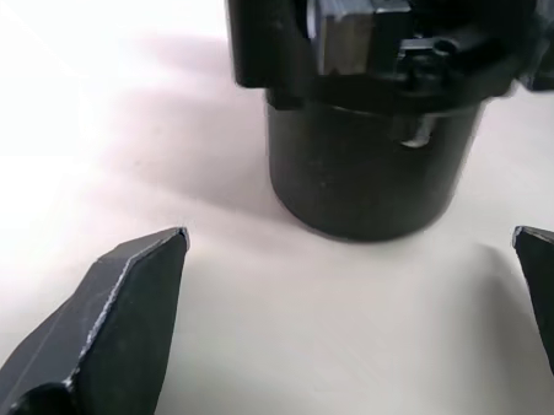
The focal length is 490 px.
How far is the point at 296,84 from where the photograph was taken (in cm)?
7.4

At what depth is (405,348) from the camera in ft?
0.306

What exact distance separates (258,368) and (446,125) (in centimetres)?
5.6

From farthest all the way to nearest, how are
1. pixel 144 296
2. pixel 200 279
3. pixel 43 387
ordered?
pixel 200 279 → pixel 144 296 → pixel 43 387

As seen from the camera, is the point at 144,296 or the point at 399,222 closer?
the point at 144,296

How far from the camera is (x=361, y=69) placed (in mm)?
60

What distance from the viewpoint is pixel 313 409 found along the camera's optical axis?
0.284ft

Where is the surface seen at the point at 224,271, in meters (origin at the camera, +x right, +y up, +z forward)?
(-0.011, -0.014, 0.106)

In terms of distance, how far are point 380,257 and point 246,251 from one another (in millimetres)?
30

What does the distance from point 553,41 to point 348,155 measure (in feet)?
0.131

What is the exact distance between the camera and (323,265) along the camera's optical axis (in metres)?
0.107

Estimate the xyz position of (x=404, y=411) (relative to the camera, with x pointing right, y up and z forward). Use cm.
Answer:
(2.3, -3.7, 8.5)

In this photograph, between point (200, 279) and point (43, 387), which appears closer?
point (43, 387)

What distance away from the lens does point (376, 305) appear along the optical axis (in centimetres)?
10.0

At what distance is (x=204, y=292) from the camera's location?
0.103 m

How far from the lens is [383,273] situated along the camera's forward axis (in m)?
0.105

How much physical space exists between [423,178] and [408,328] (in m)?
0.030

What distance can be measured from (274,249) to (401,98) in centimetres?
5.2

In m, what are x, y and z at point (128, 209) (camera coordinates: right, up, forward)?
(-0.035, 0.000, 0.118)

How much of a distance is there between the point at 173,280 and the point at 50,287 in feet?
0.091

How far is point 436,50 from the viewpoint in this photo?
6.6 centimetres

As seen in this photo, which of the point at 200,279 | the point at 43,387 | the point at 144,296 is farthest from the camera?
the point at 200,279

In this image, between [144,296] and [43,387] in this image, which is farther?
[144,296]
